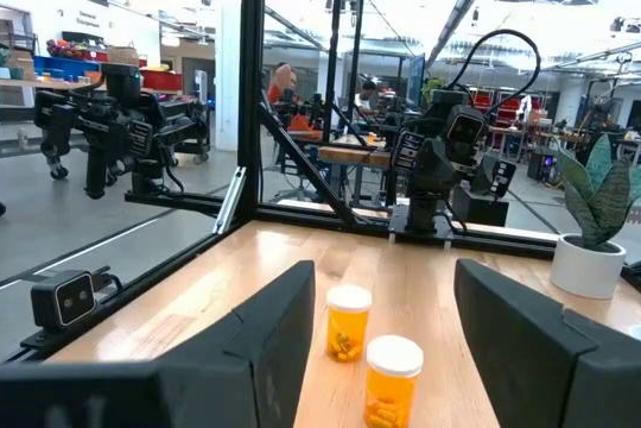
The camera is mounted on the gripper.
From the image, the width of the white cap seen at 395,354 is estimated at 1.8 inches.
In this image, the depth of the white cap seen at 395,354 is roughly 11.9 inches.
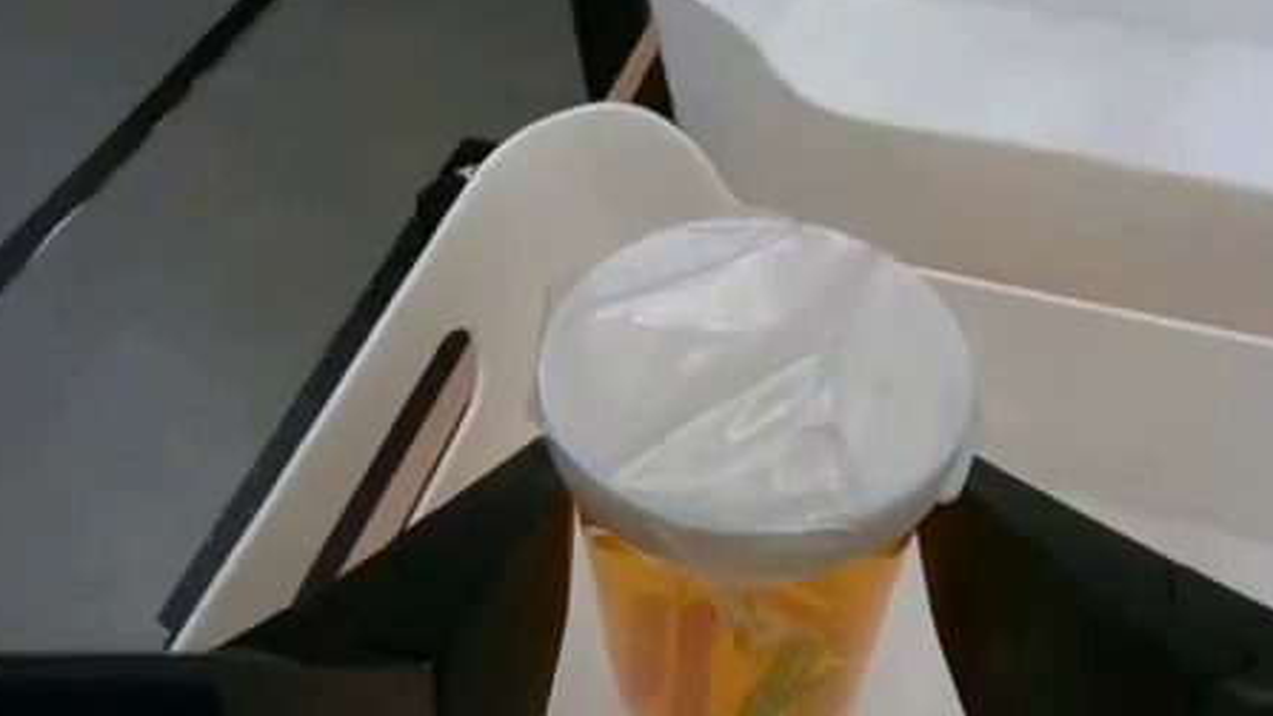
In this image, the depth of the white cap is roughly 3.6 inches.
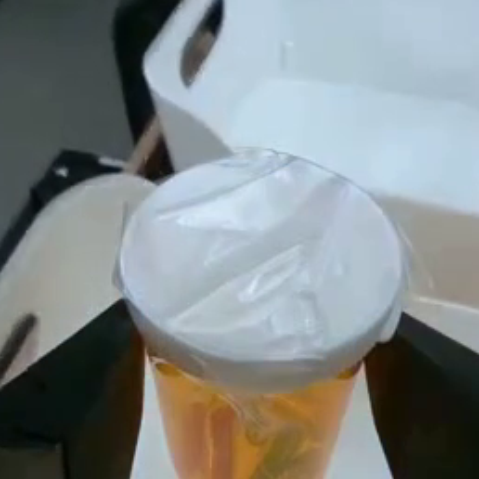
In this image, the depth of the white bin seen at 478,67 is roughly 11.2 inches.
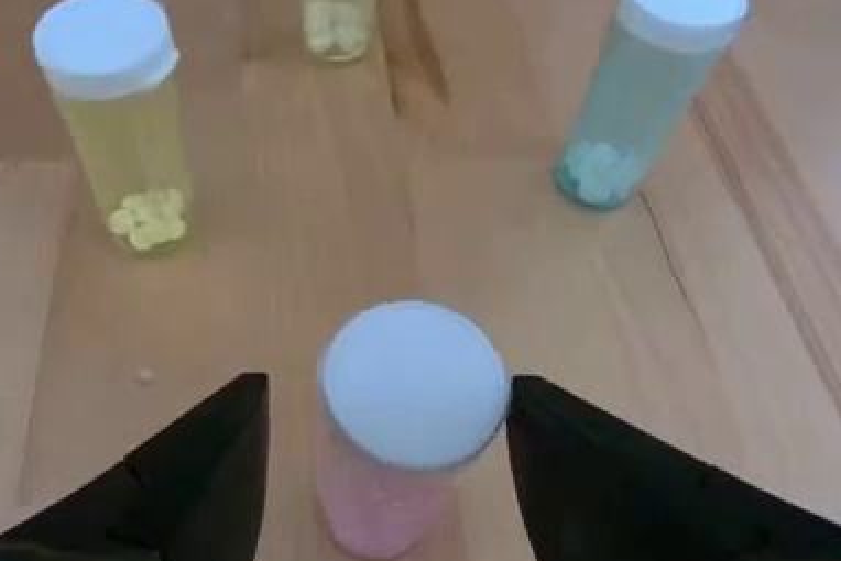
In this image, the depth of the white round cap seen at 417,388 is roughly 3.9 inches.
